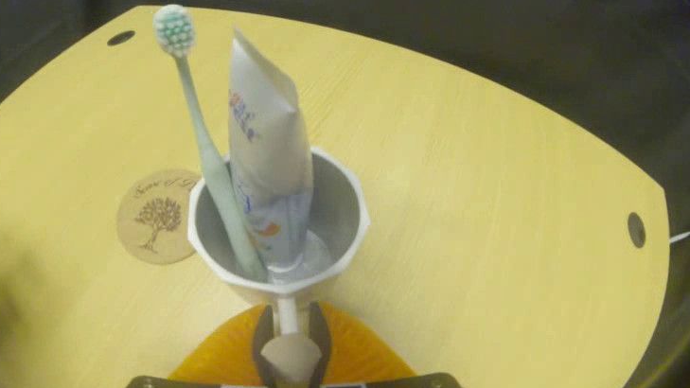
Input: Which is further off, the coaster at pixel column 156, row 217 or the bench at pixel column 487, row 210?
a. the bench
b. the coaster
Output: a. the bench
